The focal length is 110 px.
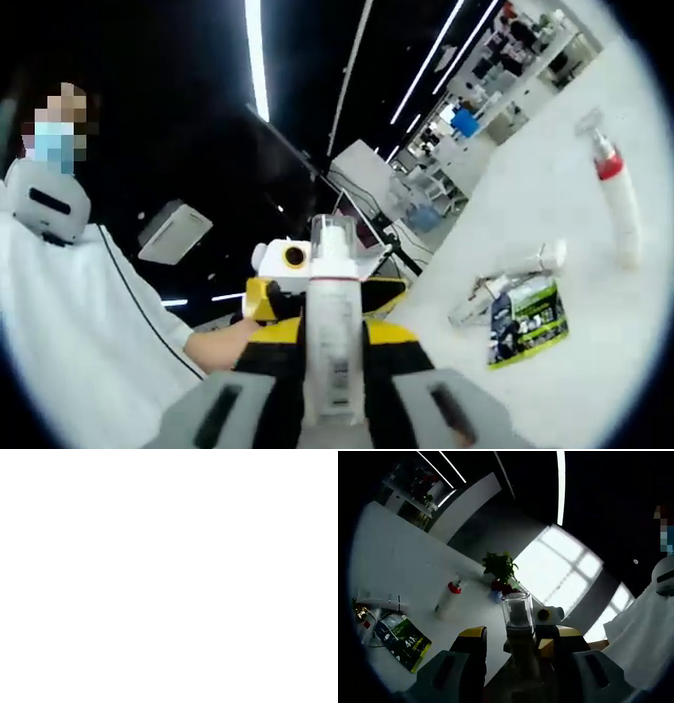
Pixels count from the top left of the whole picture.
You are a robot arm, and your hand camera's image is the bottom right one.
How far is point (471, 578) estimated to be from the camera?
85.4 cm

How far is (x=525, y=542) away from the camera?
8.088ft

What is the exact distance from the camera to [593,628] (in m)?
1.793

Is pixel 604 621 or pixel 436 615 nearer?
pixel 436 615

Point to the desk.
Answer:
(411, 567)

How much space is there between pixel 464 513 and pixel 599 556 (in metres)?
3.382

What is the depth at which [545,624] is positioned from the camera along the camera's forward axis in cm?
21.6

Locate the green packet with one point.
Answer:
[403, 639]

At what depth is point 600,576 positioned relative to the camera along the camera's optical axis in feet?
6.380

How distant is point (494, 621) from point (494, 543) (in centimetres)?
238.1

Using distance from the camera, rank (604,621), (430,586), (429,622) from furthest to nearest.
1. (604,621)
2. (430,586)
3. (429,622)

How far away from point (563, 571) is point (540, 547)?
75.7cm

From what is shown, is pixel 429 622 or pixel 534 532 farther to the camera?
pixel 534 532

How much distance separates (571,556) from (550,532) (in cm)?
78.9

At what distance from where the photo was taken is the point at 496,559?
3.376ft

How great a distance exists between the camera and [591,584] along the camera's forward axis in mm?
2009

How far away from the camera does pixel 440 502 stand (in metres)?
3.204

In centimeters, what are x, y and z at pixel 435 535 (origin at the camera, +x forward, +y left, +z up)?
(196.3, 193.7, 106.1)

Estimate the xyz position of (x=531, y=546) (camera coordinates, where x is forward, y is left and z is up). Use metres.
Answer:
(2.473, -0.319, 0.785)
